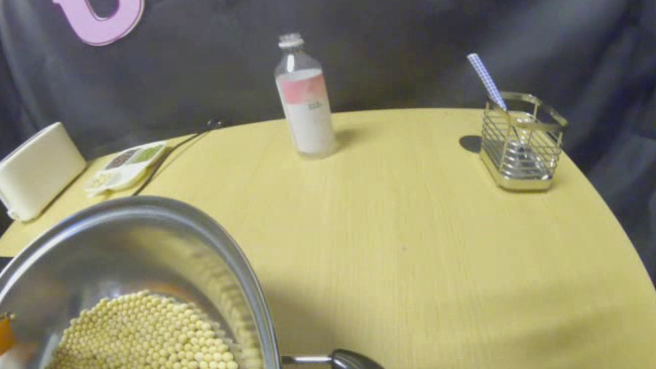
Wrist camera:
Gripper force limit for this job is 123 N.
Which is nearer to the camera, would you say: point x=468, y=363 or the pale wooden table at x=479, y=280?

point x=468, y=363

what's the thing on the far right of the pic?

a small metal wire basket

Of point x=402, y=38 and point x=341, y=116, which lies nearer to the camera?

point x=402, y=38

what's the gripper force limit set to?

The gripper force limit is 123 N.

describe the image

A metal pan of small round beige beans is in the foreground of a light wood table, with a clear bottle, a wire basket, a divided tray and a white boxy item further back against a dark backdrop.

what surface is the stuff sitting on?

It's on a light wood-look table with a curved edge.

